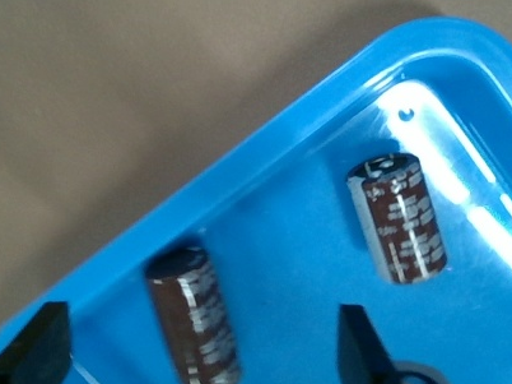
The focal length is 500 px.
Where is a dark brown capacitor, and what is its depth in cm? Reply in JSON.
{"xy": [181, 278], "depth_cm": 20.4}
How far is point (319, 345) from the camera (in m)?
0.24
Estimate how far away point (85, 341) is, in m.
0.24
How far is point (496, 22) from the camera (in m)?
0.20
